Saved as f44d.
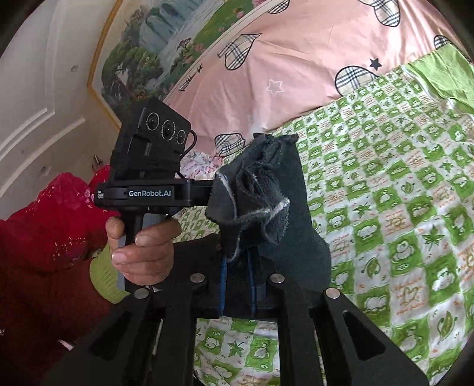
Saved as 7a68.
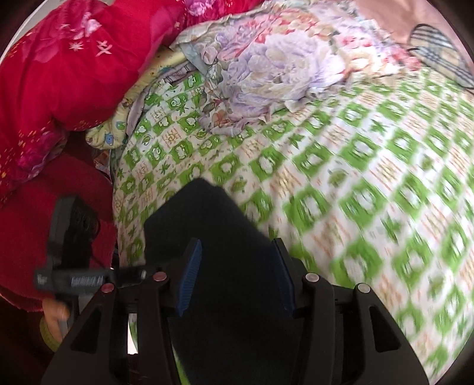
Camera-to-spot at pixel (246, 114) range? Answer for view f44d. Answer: It's 63.0 centimeters away.
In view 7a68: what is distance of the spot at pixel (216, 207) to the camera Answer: It's roughly 17.0 centimeters from the lens.
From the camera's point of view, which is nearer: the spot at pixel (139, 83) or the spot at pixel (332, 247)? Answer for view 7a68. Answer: That would be the spot at pixel (332, 247).
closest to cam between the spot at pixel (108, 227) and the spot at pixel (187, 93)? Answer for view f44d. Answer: The spot at pixel (108, 227), it seems.
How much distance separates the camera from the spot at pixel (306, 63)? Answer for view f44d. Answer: 42.8 centimeters, roughly.
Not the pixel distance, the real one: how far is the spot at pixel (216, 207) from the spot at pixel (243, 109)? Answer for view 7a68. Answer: Just about 19.0 centimeters.
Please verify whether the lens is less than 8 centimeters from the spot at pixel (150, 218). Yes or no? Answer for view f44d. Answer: No.
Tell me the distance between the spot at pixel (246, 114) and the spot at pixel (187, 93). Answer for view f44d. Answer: About 34.0 centimeters apart.
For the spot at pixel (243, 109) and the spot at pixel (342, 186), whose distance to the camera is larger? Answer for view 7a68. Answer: The spot at pixel (243, 109) sits farther back.
